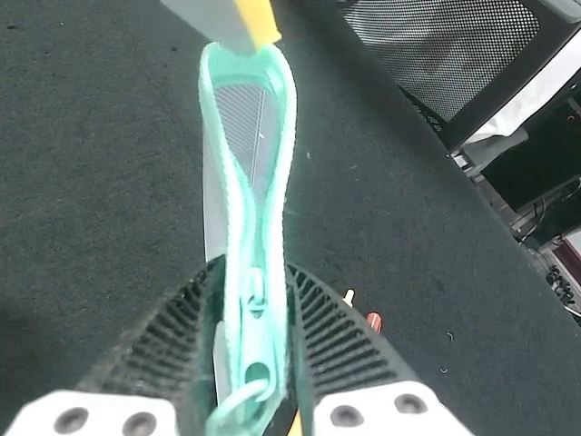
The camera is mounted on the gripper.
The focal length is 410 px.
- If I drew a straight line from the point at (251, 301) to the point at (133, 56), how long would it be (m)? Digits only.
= 0.345
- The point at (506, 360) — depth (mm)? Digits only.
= 381
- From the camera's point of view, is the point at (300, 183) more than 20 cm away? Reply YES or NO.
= YES
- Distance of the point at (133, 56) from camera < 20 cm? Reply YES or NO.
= NO
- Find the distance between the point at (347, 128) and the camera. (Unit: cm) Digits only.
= 44.4
